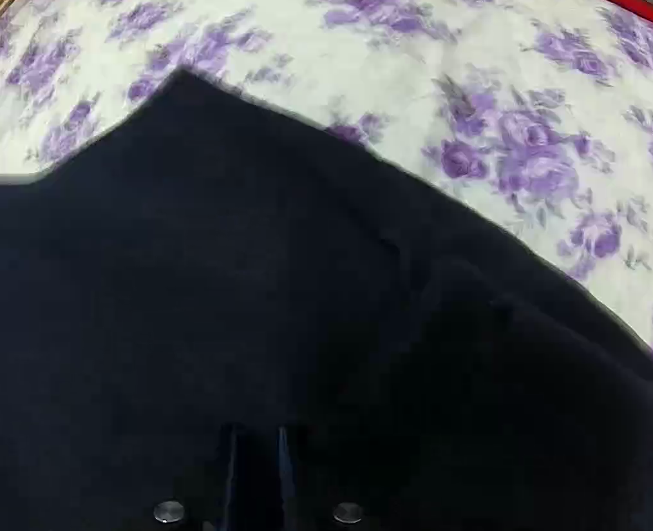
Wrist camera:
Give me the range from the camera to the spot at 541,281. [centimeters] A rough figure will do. 12 centimeters
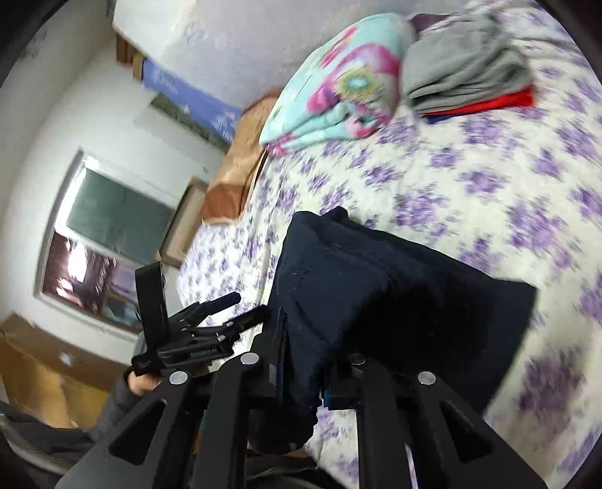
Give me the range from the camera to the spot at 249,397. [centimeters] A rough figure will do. 7 centimeters
